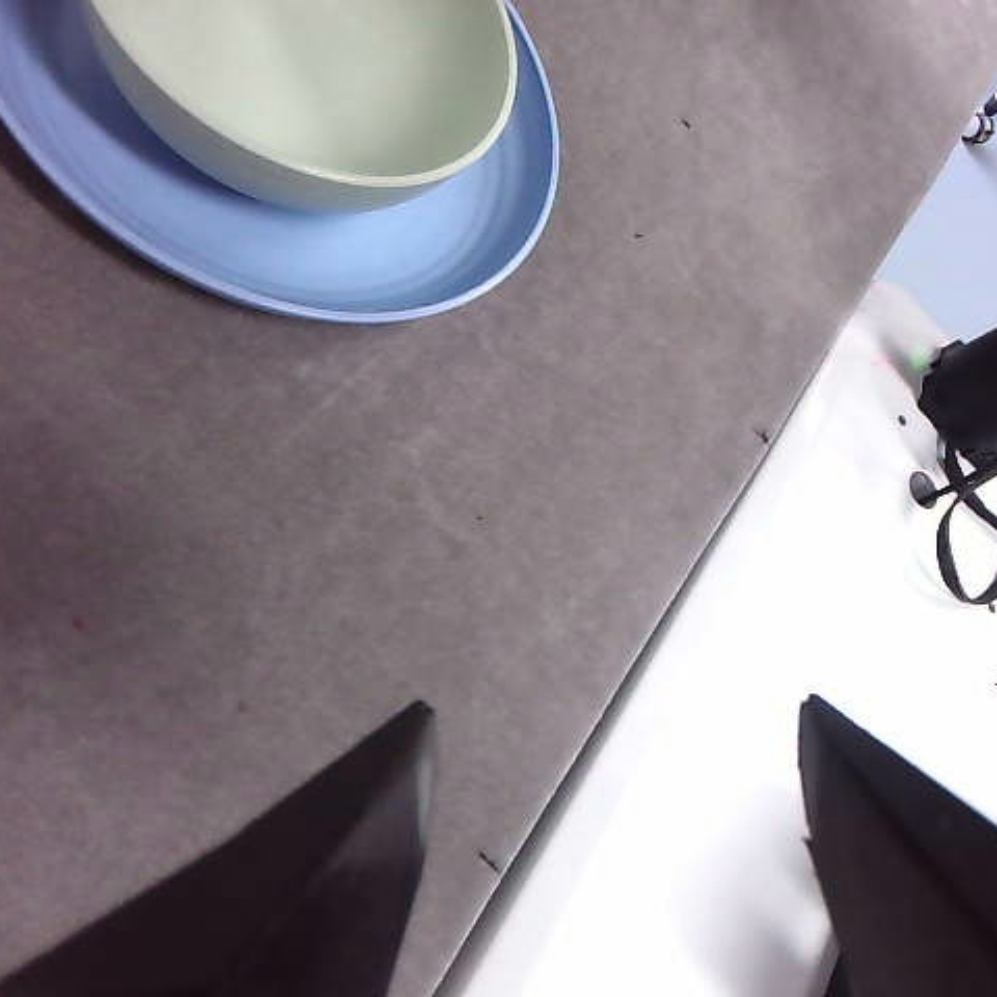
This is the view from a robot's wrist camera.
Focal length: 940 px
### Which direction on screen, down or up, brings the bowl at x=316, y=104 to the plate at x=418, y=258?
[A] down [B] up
A

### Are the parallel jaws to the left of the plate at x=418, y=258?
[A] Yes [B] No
B

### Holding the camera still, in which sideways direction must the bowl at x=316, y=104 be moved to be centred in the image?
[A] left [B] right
B

